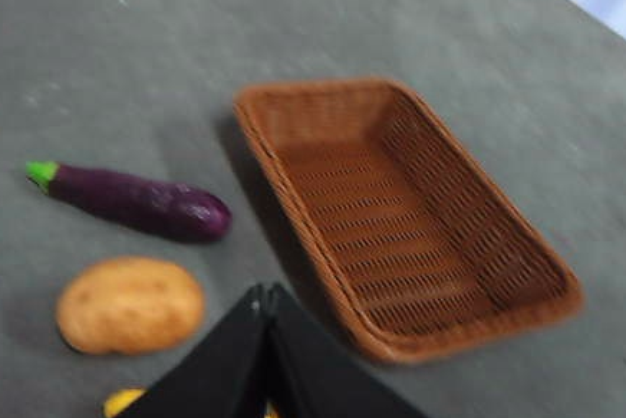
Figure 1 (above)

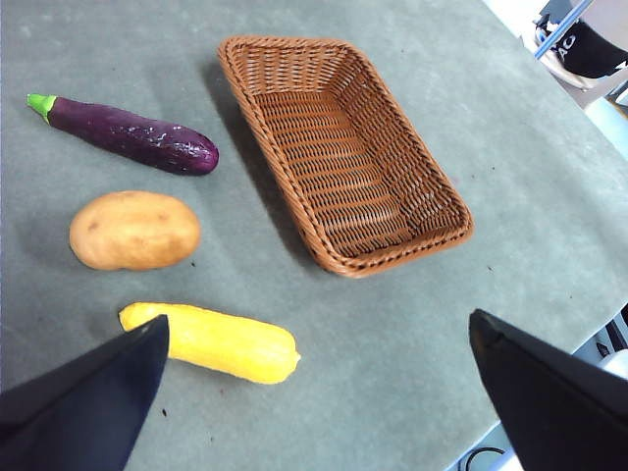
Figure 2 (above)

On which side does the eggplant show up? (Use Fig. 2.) left
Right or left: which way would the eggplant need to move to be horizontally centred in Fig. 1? right
